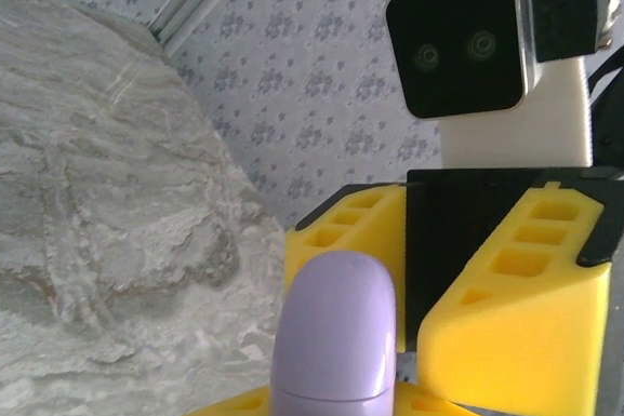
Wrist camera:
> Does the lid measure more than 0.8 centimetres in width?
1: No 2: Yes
2
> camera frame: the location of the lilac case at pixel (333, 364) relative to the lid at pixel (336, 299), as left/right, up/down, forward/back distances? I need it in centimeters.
0.1 centimetres to the left / 0.9 centimetres down / 0.4 centimetres back
